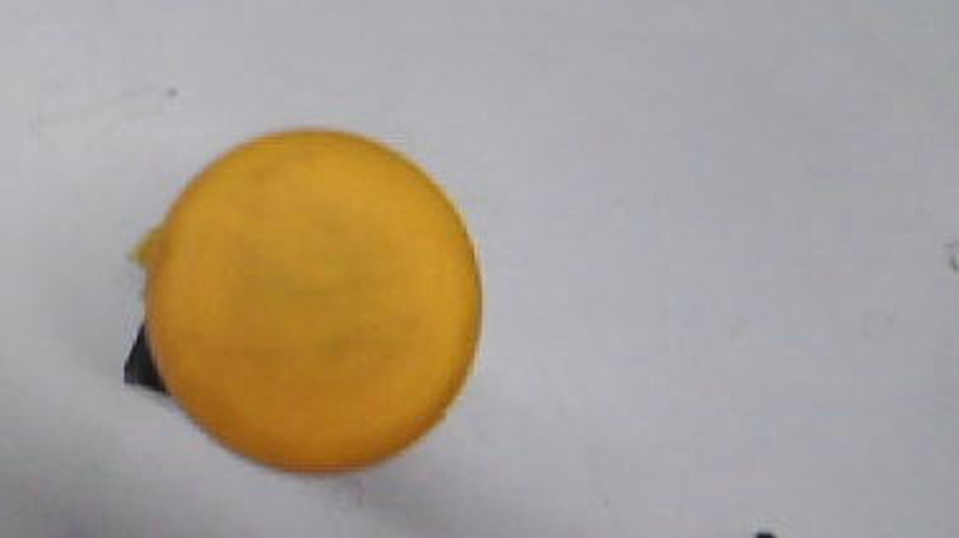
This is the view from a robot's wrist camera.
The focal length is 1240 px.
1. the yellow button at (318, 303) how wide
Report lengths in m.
0.038m
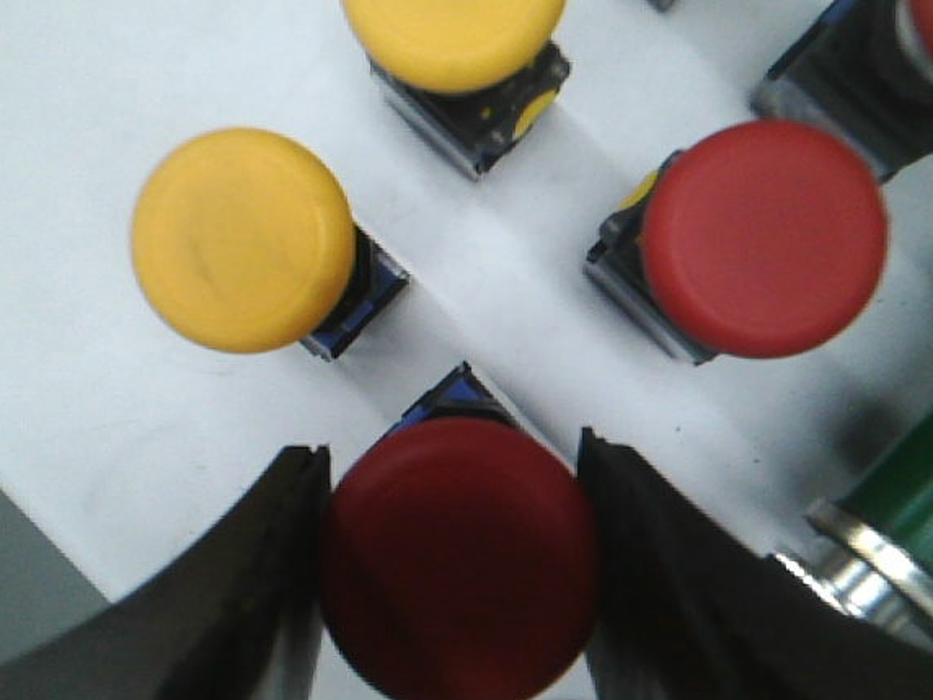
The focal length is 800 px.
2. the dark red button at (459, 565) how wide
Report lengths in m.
0.037m
